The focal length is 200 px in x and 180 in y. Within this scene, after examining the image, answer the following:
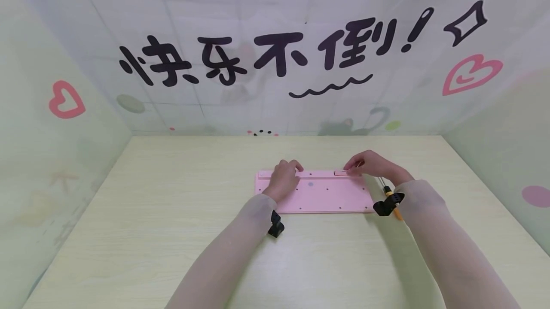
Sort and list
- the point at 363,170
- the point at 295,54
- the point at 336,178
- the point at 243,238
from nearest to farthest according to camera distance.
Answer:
the point at 243,238
the point at 295,54
the point at 363,170
the point at 336,178

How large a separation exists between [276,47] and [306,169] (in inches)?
12.25

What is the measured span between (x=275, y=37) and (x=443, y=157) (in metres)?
0.58

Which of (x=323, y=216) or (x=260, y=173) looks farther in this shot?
(x=260, y=173)

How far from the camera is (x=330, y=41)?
1.261 feet

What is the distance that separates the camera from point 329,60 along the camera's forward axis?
417 millimetres

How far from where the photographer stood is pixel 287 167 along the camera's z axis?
1.499 ft

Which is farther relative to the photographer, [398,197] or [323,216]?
[323,216]

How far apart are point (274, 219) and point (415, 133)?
56.8cm

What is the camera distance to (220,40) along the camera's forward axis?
14.81 inches

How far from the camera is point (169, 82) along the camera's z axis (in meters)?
0.45

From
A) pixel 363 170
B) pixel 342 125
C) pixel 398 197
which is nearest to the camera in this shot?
pixel 398 197

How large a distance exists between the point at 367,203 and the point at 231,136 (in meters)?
0.43

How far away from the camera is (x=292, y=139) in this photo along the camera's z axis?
600 mm

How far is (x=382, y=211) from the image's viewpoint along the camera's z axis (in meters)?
0.40

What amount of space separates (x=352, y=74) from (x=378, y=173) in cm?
25.7

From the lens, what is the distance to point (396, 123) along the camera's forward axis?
0.60 m

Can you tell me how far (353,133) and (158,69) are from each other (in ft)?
1.79

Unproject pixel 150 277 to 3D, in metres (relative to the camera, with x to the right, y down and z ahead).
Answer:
(-0.223, 0.244, 0.356)

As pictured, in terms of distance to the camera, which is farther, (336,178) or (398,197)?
(336,178)

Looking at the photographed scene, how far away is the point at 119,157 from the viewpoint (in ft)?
1.82

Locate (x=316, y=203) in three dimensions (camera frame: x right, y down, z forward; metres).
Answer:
(0.095, 0.130, 0.463)

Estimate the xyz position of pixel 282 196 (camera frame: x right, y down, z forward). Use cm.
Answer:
(1.2, 9.4, 39.7)
